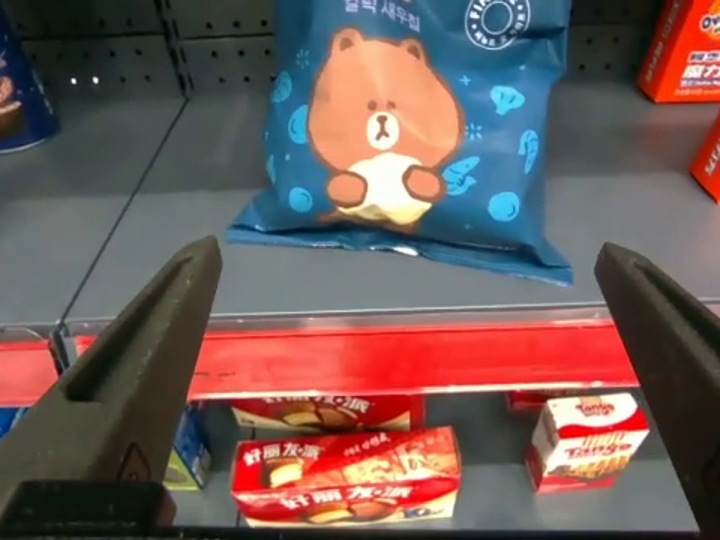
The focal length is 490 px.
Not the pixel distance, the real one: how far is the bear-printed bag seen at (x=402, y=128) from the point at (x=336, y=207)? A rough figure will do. 5 centimetres.
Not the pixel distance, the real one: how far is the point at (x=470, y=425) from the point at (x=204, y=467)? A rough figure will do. 31 centimetres.
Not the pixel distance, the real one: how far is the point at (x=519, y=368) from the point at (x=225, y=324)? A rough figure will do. 15 centimetres.
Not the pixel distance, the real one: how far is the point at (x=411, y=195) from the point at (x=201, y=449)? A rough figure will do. 46 centimetres.
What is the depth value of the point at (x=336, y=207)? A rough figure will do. 25 centimetres.
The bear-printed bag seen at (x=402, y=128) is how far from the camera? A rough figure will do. 23 centimetres.
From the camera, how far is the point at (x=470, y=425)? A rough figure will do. 58 centimetres.
